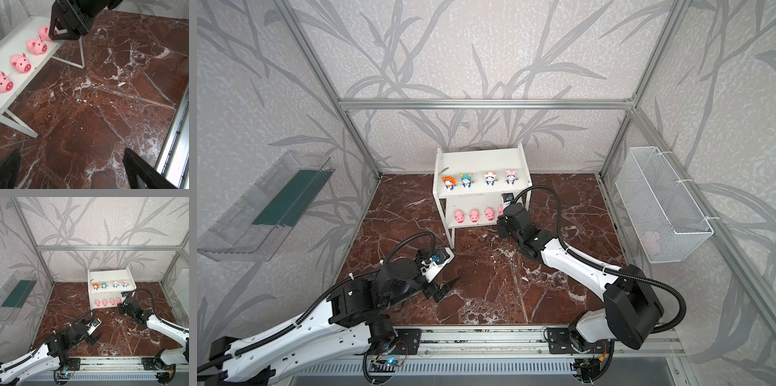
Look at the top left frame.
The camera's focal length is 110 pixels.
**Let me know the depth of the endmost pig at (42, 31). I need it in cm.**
It's roughly 23.0cm from the lens.

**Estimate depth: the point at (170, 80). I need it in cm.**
I'd say 38.2cm.

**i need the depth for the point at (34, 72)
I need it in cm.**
Depth: 20.7cm.

